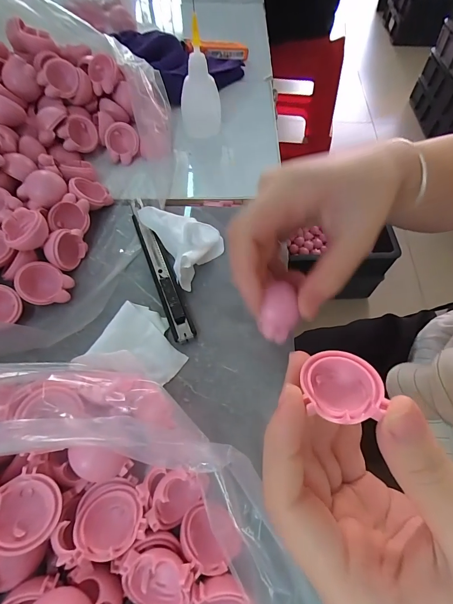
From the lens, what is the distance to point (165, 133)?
28.7 centimetres

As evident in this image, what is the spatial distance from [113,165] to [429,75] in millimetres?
2072

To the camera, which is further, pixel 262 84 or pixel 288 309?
pixel 262 84

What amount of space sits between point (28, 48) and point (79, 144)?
9.8 cm

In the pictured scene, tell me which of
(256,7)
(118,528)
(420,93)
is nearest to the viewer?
(118,528)

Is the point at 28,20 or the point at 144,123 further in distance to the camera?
the point at 28,20

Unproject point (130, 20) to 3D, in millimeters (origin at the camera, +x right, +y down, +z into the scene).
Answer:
(-120, -354, 392)

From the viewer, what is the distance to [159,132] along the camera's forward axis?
28.4cm

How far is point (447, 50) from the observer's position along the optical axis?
147.5 cm

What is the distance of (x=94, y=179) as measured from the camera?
0.267 meters

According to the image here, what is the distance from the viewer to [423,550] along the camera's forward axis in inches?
4.27

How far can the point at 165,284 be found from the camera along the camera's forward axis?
0.720 feet

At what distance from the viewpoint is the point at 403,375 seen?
220 millimetres

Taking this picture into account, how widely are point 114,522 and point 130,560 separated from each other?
0.064 ft

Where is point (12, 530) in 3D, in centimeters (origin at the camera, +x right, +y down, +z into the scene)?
(-9.3, 9.9, 13.5)

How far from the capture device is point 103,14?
40.2cm

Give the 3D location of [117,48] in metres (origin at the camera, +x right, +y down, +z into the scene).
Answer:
(-0.103, -0.241, 0.296)

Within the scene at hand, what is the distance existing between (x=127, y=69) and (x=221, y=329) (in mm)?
256

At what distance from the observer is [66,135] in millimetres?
266

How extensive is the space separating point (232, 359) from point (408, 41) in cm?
285.5

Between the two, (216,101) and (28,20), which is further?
(28,20)

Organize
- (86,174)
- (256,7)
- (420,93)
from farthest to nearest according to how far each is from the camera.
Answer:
(420,93)
(256,7)
(86,174)

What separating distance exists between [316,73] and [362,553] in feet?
4.348
